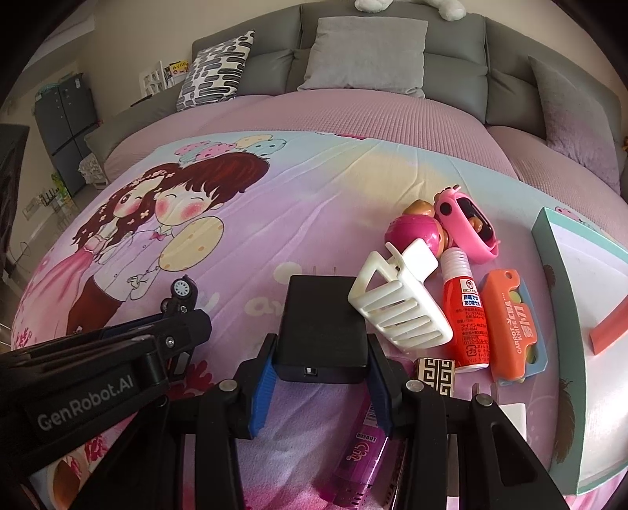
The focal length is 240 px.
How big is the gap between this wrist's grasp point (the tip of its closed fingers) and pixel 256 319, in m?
0.04

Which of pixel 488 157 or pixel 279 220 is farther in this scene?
pixel 488 157

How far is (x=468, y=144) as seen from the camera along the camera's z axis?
1.035 ft

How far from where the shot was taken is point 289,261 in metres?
0.16

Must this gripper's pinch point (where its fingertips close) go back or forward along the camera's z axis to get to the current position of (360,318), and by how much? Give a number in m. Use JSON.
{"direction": "back", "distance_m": 0.021}

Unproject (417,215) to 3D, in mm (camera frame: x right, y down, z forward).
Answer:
(60, -37, 134)

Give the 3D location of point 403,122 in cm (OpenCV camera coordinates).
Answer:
(15.6, -28.2, 35.6)

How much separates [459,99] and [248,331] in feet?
3.00

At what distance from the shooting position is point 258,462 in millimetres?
88

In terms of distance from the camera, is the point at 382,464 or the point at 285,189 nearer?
the point at 382,464

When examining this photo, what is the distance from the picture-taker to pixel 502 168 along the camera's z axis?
0.29 metres

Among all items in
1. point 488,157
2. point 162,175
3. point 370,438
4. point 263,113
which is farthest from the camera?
point 263,113

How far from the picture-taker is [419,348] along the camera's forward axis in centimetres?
10.7

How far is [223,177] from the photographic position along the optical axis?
244mm

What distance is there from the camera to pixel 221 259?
0.564 feet

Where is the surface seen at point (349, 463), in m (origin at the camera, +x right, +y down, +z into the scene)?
(0.014, 0.082, 0.082)

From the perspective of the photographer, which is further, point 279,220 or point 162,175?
point 162,175

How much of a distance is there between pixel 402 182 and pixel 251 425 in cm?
22.8

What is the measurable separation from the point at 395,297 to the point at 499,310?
0.234ft

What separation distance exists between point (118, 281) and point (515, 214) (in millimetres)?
394

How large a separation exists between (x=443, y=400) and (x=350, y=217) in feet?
0.49

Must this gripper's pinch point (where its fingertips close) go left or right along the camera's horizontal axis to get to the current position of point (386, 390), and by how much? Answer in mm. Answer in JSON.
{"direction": "right", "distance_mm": 23}

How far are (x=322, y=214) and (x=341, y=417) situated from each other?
0.15 m

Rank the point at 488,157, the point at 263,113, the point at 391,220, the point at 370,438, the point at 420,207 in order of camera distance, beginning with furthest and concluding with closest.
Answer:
1. the point at 263,113
2. the point at 488,157
3. the point at 391,220
4. the point at 420,207
5. the point at 370,438

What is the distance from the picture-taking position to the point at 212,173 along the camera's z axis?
25.5 centimetres

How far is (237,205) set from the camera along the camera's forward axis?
0.21 metres

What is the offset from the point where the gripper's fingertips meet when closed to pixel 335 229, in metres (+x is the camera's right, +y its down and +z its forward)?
(0.012, -0.072, 0.049)
